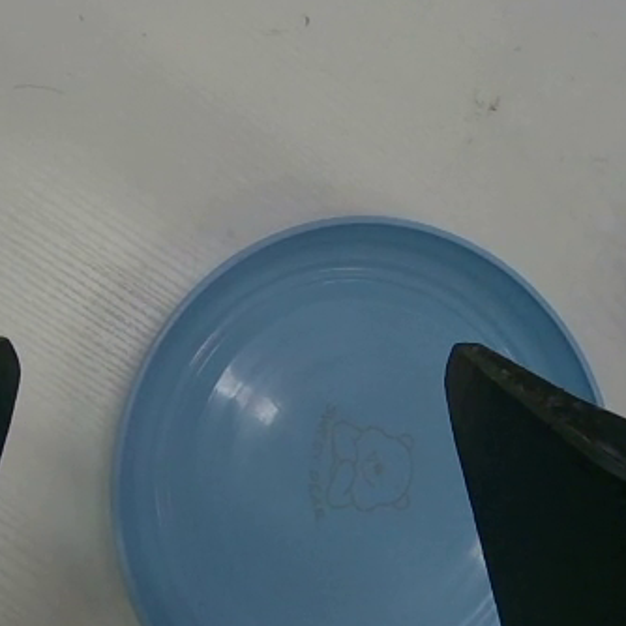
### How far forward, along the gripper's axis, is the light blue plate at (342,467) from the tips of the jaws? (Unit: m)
Looks like 0.04 meters.

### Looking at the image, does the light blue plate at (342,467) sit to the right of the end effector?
Yes

